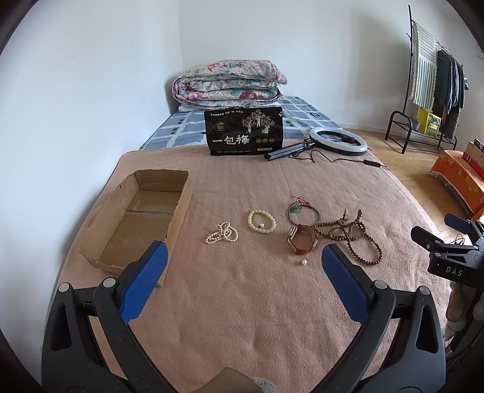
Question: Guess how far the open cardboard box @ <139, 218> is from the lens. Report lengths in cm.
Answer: That's 37.5 cm.

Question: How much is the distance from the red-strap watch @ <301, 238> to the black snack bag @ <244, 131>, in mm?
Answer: I get 361 mm.

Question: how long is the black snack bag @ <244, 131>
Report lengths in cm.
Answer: Maybe 23.9 cm.

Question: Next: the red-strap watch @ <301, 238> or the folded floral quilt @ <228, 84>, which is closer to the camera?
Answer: The red-strap watch is in front.

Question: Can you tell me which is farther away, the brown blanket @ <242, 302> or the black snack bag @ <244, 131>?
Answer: I think the black snack bag.

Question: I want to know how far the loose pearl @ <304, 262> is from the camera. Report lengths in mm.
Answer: The depth is 292 mm.

